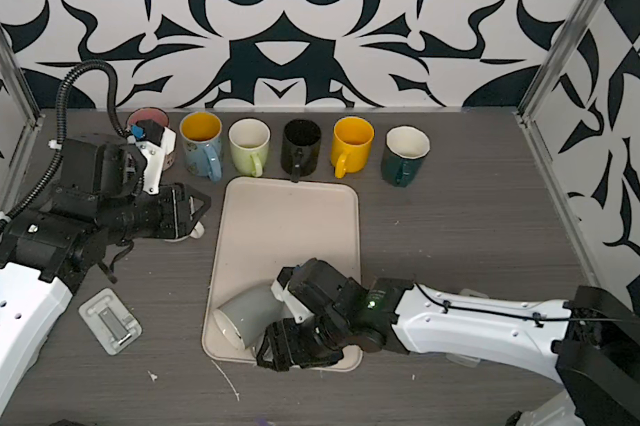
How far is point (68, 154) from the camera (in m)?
0.536
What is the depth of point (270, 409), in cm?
82.4
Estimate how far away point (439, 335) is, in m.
0.563
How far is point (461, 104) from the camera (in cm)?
128.1
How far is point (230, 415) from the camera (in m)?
0.821
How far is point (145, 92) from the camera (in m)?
1.245
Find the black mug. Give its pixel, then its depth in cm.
(300, 142), 108.8 cm
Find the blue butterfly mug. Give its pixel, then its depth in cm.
(201, 137), 103.6 cm
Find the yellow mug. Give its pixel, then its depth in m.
(351, 141), 1.053 m
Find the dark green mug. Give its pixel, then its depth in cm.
(405, 151), 105.5 cm
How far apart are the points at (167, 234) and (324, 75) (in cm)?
70.4
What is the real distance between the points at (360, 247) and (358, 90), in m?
0.417
